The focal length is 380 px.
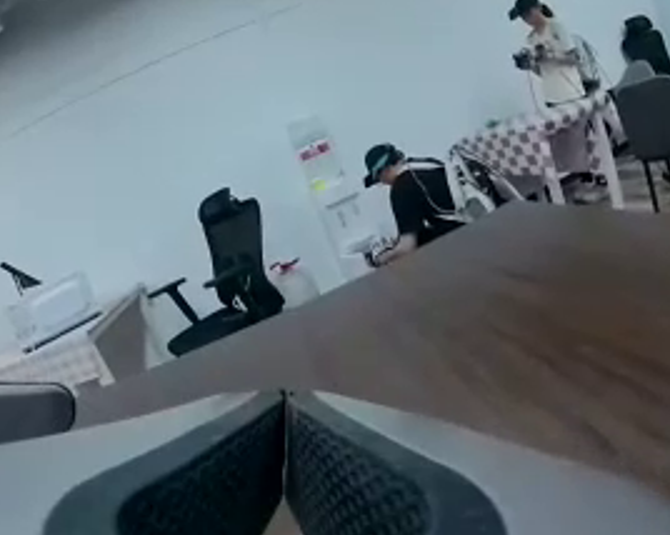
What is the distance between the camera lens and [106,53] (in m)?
2.002

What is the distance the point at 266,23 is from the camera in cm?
217.4

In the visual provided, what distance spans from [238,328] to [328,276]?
0.909m

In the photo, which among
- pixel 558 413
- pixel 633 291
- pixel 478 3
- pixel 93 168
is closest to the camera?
pixel 558 413

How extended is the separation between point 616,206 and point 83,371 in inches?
119.86

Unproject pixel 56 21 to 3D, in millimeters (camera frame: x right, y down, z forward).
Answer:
(-1953, -1695, 1866)

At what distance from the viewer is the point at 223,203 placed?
1903 mm

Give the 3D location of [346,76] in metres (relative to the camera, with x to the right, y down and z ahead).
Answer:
(0.097, -1.286, 2.338)

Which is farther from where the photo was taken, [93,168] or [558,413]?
[93,168]

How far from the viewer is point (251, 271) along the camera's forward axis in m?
1.899

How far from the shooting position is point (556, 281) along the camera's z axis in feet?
1.670

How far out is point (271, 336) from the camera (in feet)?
2.398

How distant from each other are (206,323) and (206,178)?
96.7cm

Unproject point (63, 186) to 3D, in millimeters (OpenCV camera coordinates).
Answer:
(-1829, -506, 2118)

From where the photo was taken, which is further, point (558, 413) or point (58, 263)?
point (58, 263)

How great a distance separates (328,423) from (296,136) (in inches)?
91.90

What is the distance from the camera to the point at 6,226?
208.8 cm

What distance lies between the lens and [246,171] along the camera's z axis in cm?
232.2

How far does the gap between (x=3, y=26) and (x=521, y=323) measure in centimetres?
343.6

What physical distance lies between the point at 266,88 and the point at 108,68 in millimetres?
1107

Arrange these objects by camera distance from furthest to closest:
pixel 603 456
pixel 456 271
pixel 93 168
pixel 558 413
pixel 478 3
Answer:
pixel 478 3, pixel 93 168, pixel 456 271, pixel 558 413, pixel 603 456

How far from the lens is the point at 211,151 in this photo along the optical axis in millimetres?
2258

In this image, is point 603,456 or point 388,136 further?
point 388,136
